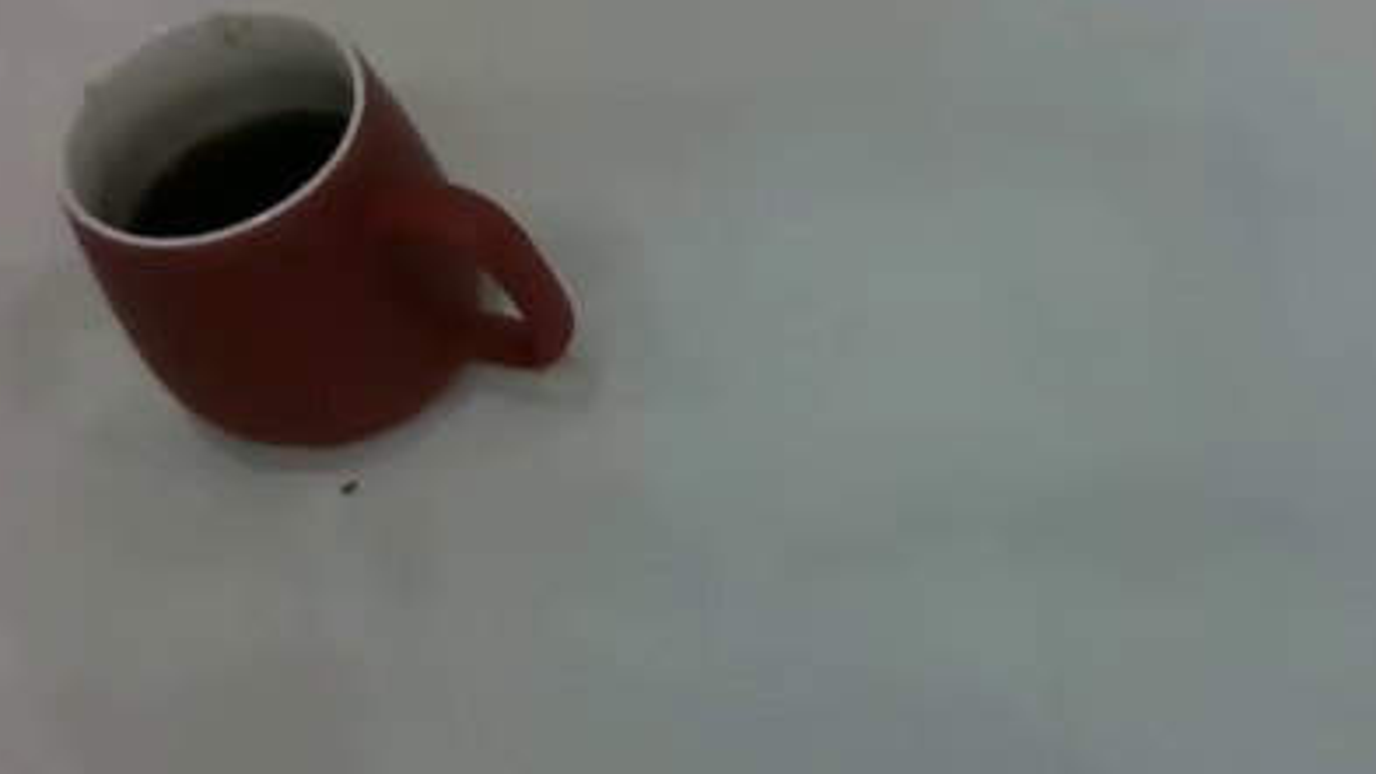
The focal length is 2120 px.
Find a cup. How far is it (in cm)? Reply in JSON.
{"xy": [264, 299], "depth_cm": 53.6}
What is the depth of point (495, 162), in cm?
63.8
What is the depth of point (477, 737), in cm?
54.1
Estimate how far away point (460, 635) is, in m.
0.556
